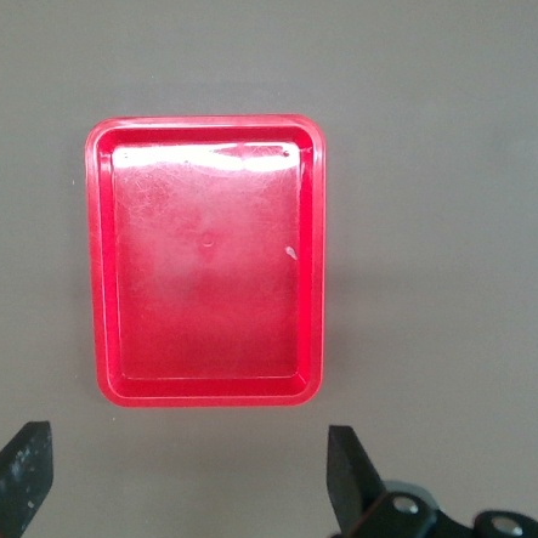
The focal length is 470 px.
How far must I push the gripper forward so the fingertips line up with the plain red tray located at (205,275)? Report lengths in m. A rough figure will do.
0.40 metres ahead.
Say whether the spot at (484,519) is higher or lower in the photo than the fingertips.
In the photo, the spot at (484,519) appears lower than the fingertips.
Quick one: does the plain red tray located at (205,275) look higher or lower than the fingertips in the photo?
The plain red tray located at (205,275) is higher in the photo.
